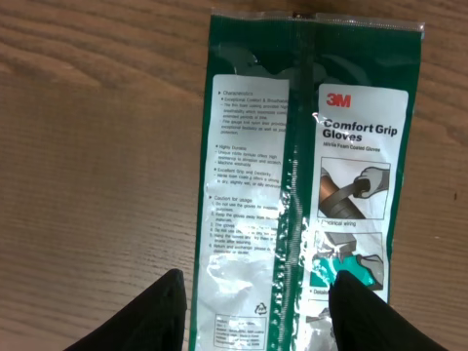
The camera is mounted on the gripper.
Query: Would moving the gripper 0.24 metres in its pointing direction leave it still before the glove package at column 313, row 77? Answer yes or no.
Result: No.
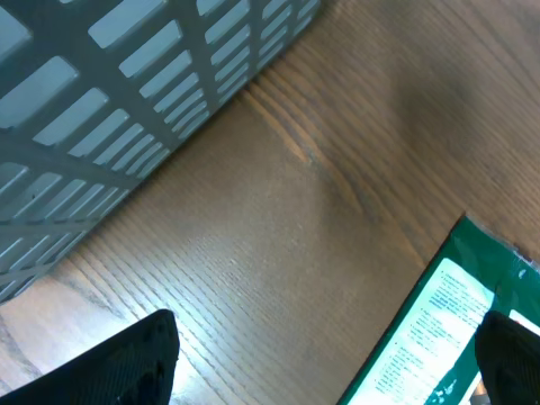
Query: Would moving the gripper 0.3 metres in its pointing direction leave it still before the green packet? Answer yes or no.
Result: No.
